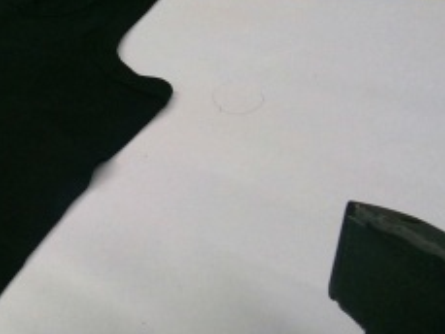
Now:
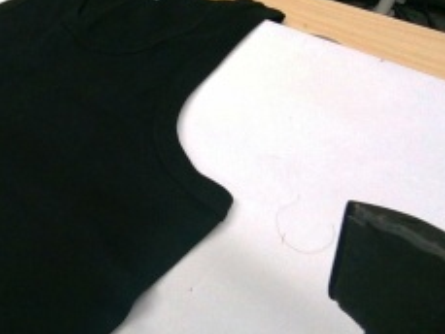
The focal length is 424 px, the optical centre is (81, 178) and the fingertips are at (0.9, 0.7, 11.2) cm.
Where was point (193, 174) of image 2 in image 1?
[136, 78]
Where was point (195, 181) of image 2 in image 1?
[139, 82]
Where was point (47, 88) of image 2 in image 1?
[0, 46]
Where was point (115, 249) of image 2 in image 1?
[74, 138]
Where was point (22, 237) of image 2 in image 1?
out of view
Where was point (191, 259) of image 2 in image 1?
[142, 135]
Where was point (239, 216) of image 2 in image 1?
[180, 102]
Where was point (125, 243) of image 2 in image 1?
[82, 133]
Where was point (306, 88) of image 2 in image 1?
[224, 12]
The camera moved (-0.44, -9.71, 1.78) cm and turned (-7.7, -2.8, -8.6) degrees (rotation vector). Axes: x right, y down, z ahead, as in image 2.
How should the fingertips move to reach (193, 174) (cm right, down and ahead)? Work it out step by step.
In image 1: (136, 78)
Lens distortion: small
With the camera's turn undone = (136, 78) rotated by (7.7, 2.8, 8.6) degrees = (179, 26)
Disparity in y = 26 - 174 = -148 px
Pixels from centre = 26 - 178 = -152 px
Depth = (focal length * move down - pixels from centre * move ahead) / disparity = (424 * (-9.71) - (-152) * 1.78) / (-148) = (-4117.04 - (-270.56)) / (-148) = -3846.48 / (-148) = 26.0 cm
Right of the camera = (x - centre x) * depth / focal length = (193 - 81) * 26.0 / 424 = 6.9 cm
Down from the camera = (y - centre y) * depth / focal length = (174 - 178) * 26.0 / 424 = -0.2 cm
Offset = (right, down, depth) - fingertips = (6.9, -0.2, 26.0) - (0.9, 0.7, 11.2) = (6.0, -0.9, 14.8) cm
Is that point where the fingertips would close? no
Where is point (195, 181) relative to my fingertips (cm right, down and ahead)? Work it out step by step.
In image 1: (139, 82)
Lens distortion: small
With the camera's turn undone = (139, 82) rotated by (7.7, 2.8, 8.6) degrees = (182, 31)
Disparity in y = 31 - 181 = -150 px
Pixels from centre = 31 - 178 = -147 px
Depth = (focal length * move down - pixels from centre * move ahead) / disparity = (424 * (-9.71) - (-147) * 1.78) / (-150) = (-4117.04 - (-261.66)) / (-150) = -3855.38 / (-150) = 25.7 cm
Right of the camera = (x - centre x) * depth / focal length = (195 - 81) * 25.7 / 424 = 6.9 cm
Down from the camera = (y - centre y) * depth / focal length = (181 - 178) * 25.7 / 424 = 0.2 cm
Offset = (right, down, depth) - fingertips = (6.9, 0.2, 25.7) - (0.9, 0.7, 11.2) = (6.0, -0.5, 14.5) cm
Is that point where the fingertips would close? no
